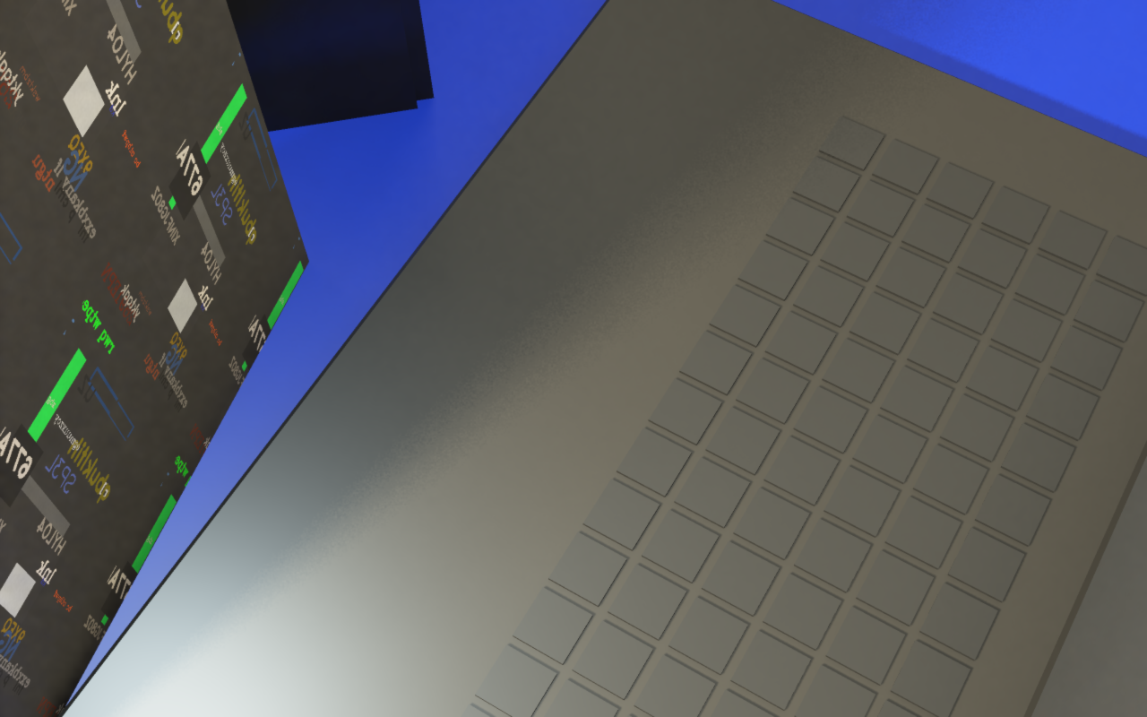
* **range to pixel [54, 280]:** 32.9 cm
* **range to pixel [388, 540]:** 41.1 cm
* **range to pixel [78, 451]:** 36.4 cm
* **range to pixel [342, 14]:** 45.6 cm
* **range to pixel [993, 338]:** 43.9 cm
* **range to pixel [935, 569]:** 40.4 cm
